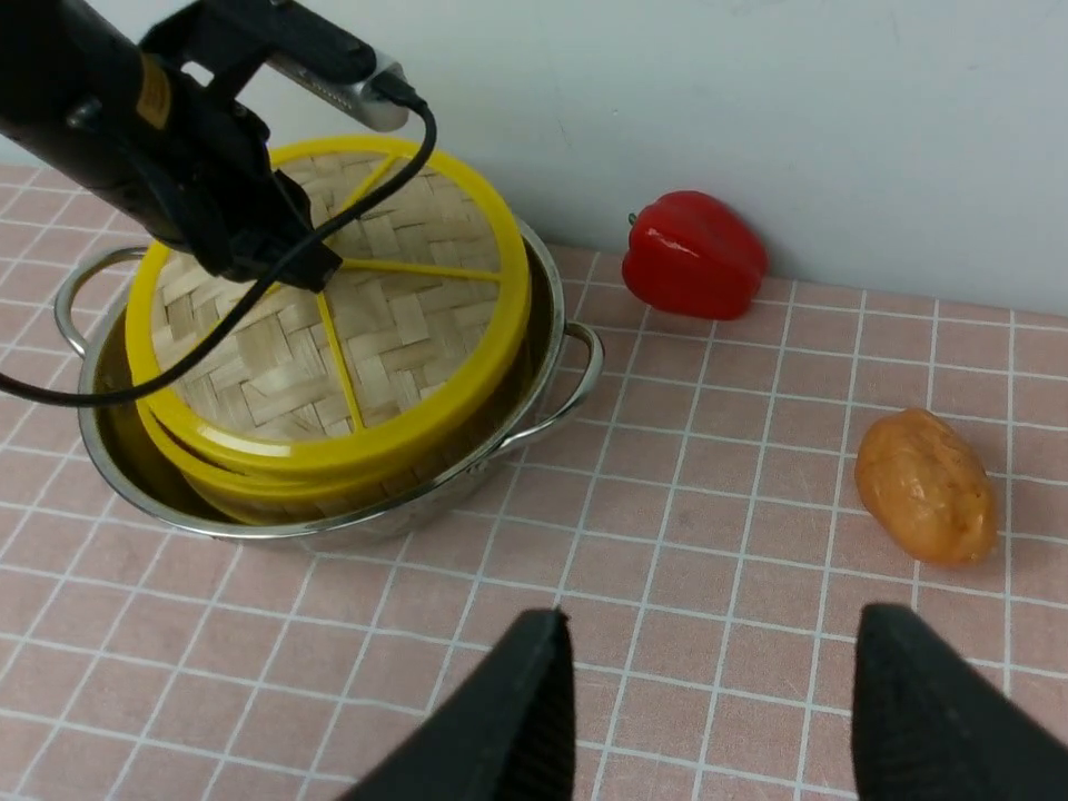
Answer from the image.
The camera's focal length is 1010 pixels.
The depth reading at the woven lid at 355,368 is 55.1 cm.
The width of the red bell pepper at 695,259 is 9.3 cm.
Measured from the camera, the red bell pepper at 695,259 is 63.9 cm away.
